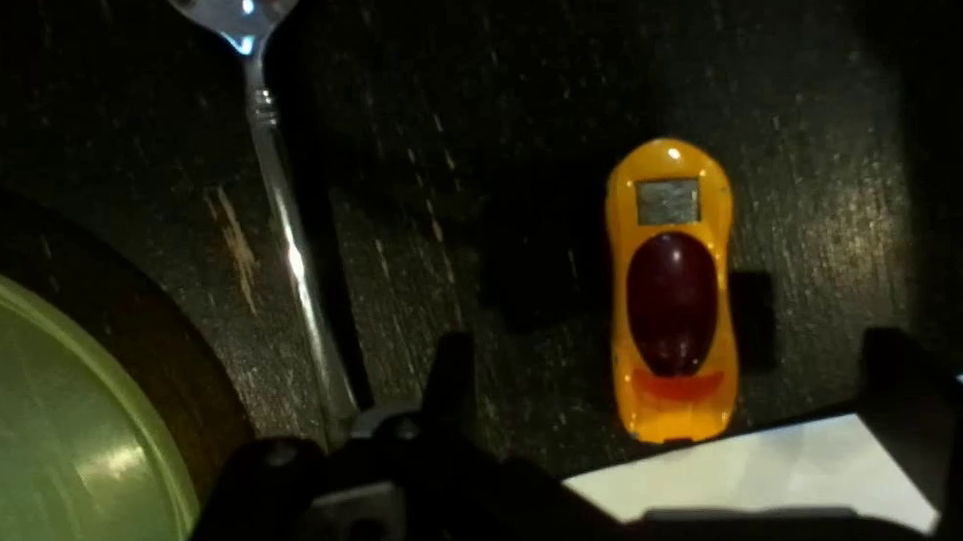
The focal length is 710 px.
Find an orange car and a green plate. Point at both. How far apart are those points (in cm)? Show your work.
Orange car: pixel (670, 200), depth ≈ 16.4 cm
Green plate: pixel (52, 501), depth ≈ 19.1 cm
Gap across the image ≈ 17.9 cm
Depth gap = 19.1 − 16.4 = 2.7 cm
Straight-line distance = √(gap across the image² + depth gap²) = √(17.9² + 2.7²) = 18.1 cm
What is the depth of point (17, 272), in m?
0.18
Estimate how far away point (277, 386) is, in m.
0.19
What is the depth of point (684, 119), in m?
0.18
